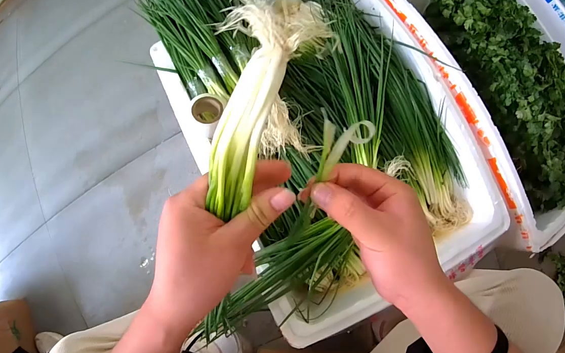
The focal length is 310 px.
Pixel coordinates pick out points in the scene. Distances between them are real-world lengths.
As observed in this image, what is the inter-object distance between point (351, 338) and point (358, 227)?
62.7 cm

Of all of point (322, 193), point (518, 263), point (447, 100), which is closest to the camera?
point (322, 193)

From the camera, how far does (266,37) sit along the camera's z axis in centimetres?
15.5

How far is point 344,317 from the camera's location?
0.433m

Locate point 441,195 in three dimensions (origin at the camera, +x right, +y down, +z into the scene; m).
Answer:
(0.308, 0.026, 0.550)

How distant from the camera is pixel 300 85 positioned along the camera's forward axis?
0.560 m

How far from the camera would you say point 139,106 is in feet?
2.664

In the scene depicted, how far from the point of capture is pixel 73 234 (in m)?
0.744

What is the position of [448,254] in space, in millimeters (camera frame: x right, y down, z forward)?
(270, 115, 443)

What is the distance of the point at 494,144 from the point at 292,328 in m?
0.478

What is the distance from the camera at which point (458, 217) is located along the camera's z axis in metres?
0.532

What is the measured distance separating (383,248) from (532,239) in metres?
0.474

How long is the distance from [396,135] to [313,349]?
54.0 centimetres

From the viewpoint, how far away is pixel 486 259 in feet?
2.474

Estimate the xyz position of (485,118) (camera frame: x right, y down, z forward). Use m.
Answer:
(0.365, -0.122, 0.478)

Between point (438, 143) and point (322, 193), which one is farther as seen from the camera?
point (438, 143)

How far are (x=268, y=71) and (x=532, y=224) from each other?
1.892 feet

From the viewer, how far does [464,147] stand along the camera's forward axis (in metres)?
0.484

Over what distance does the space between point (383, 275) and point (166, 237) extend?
16.0 cm

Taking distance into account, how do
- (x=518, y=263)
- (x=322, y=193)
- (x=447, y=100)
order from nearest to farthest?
(x=322, y=193)
(x=447, y=100)
(x=518, y=263)

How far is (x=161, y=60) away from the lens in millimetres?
511

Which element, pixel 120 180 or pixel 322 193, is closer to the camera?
pixel 322 193
